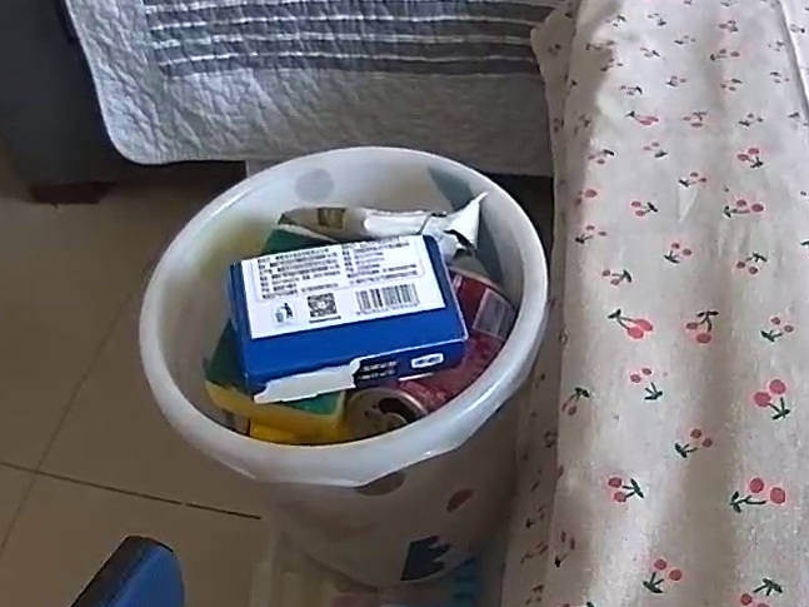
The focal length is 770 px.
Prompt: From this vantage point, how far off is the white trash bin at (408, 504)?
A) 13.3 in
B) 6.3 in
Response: A

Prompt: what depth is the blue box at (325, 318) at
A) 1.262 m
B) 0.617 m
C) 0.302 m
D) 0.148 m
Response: C

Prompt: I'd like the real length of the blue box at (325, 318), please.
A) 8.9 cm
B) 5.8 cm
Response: A

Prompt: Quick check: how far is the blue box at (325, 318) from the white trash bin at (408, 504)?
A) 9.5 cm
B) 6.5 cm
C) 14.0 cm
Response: A

